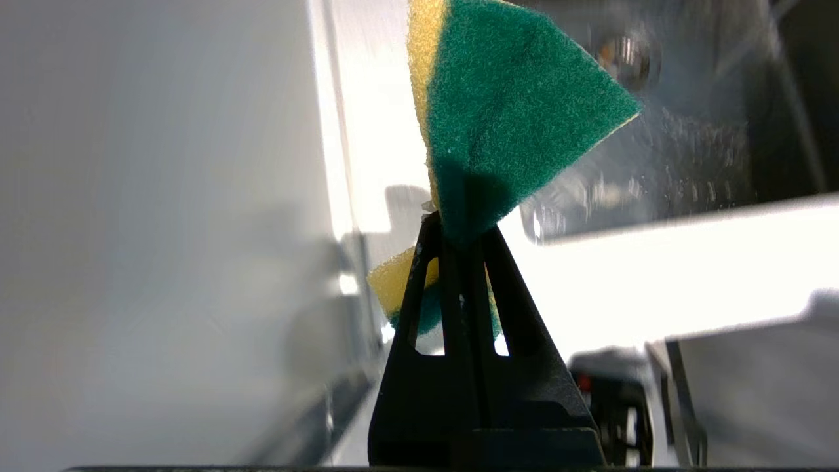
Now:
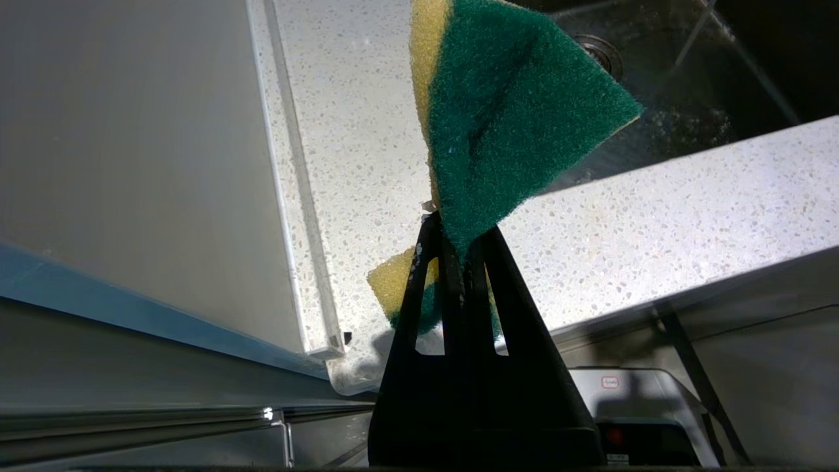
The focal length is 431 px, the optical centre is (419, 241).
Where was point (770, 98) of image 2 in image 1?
[794, 119]
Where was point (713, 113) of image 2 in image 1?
[739, 124]
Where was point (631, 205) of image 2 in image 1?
[617, 254]
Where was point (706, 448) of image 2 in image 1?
[657, 400]
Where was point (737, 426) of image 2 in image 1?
[690, 382]
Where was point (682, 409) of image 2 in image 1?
[645, 365]
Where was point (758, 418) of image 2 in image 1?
[709, 380]
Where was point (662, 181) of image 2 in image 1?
[648, 235]
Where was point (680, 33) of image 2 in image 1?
[730, 30]
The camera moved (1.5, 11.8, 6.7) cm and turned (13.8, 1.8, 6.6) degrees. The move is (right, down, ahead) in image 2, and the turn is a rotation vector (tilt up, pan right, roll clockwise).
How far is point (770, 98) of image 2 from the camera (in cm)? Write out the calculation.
In image 1: (794, 119)
Lens distortion: small
Corrected for the turn = (794, 119) rotated by (-13.8, -1.8, -6.6) degrees = (745, 189)
Parallax in y = 189 − 98 = 91 px
Pixels from centre = 189 − 241 = -52 px
Depth = (focal length × move down − pixels from centre × move ahead) ÷ parallax = (431 × 11.8 − (-52) × 6.7) ÷ 91 = (5085.8 − (-348.4)) ÷ 91 = 5434.2 ÷ 91 = 59.7 cm
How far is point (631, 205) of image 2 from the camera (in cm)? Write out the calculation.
In image 1: (617, 254)
Lens distortion: small
Corrected for the turn = (617, 254) rotated by (-13.8, -1.8, -6.6) degrees = (613, 337)
Parallax in y = 337 − 205 = 132 px
Pixels from centre = 337 − 241 = 96 px
Depth = (focal length × move down − pixels from centre × move ahead) ÷ parallax = (431 × 11.8 − 96 × 6.7) ÷ 132 = (5085.8 − 643.2) ÷ 132 = 4442.6 ÷ 132 = 33.7 cm
